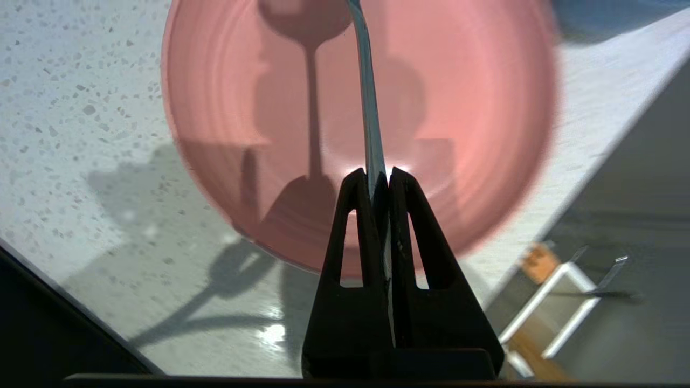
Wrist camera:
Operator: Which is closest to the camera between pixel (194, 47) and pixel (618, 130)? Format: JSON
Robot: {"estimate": "pixel (194, 47)"}
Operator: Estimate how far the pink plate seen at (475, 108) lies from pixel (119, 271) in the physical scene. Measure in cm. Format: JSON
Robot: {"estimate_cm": 20.8}
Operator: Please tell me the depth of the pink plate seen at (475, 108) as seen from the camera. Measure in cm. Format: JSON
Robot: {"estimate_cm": 19.6}
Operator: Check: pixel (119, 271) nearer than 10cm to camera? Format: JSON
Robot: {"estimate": false}
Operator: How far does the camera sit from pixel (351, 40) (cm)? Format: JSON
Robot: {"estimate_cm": 18.7}
